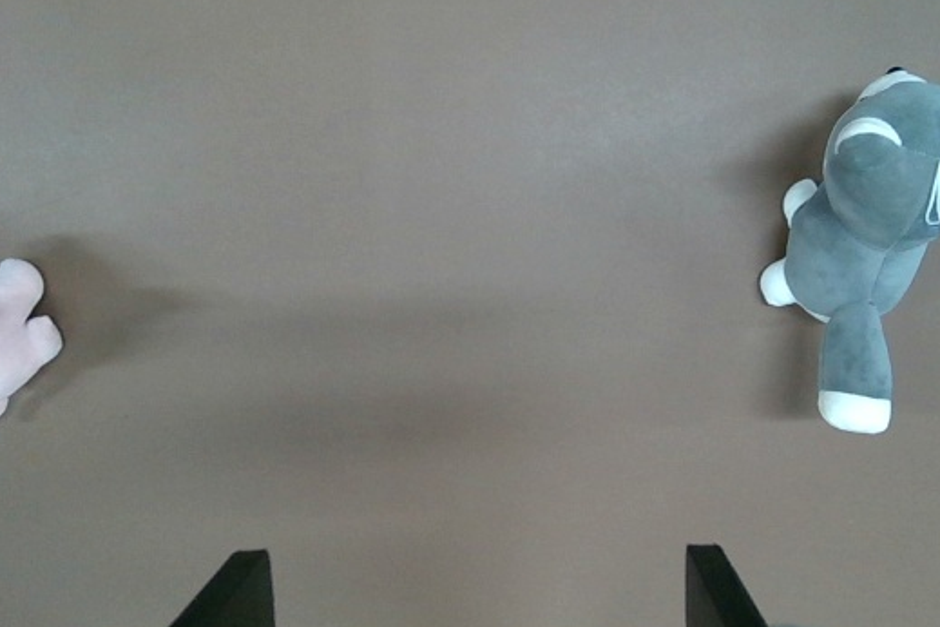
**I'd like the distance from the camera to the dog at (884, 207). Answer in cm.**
about 48.3 cm

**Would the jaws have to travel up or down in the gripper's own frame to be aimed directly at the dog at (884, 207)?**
up

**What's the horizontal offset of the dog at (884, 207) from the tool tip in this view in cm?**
right 26.2 cm

